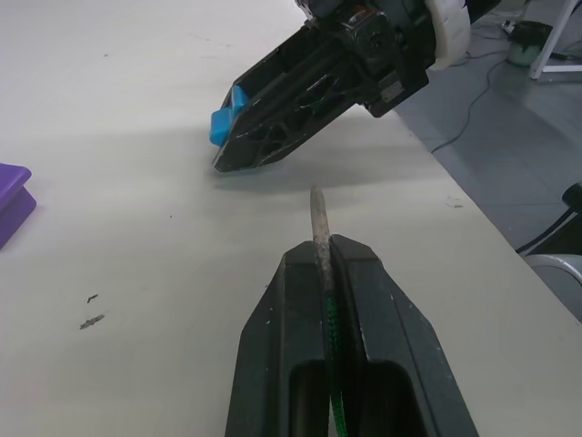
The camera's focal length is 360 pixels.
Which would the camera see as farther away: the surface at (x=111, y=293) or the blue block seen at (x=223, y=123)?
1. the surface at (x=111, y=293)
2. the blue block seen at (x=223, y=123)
2. the blue block seen at (x=223, y=123)

